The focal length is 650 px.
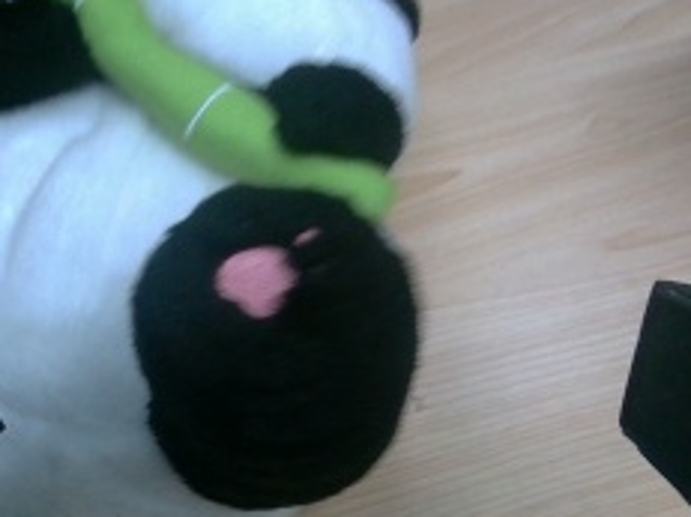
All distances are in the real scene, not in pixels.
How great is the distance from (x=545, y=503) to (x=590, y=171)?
0.469 ft

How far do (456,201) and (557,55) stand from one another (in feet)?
0.360

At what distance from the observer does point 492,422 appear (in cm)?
21.7

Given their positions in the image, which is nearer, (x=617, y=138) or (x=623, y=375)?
(x=623, y=375)

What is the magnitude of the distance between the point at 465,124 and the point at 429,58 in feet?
0.153

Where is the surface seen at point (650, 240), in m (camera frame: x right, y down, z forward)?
(0.114, -0.007, 0.267)

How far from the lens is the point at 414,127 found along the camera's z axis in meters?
0.295

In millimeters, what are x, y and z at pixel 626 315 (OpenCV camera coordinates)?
(98, 20, 246)

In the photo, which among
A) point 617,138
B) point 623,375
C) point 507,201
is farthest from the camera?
point 617,138

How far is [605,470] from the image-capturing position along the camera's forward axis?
212 millimetres

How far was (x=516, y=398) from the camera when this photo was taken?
223 millimetres

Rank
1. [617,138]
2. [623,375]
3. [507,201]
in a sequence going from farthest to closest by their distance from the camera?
1. [617,138]
2. [507,201]
3. [623,375]

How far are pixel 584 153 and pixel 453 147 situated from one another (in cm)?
5.5

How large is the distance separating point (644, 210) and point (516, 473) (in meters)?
0.126

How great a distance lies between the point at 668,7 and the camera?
35.8cm

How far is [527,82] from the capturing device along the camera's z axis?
12.49 inches

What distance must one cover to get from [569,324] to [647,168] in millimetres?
89

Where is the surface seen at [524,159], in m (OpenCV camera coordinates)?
(0.074, -0.041, 0.288)

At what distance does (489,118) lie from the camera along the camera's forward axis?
30.1cm

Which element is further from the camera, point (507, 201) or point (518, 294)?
point (507, 201)

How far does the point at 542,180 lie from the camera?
0.924 ft

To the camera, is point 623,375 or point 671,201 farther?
point 671,201

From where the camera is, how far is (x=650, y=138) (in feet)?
0.986
